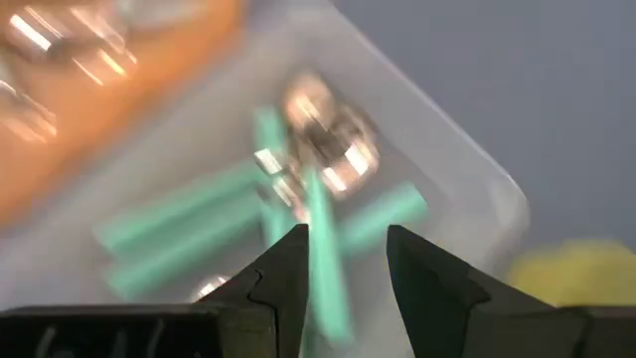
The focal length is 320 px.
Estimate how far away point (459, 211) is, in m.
0.253
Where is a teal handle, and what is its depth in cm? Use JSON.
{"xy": [137, 277], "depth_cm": 20.9}
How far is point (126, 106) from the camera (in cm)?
22.9
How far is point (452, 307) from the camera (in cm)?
6.5
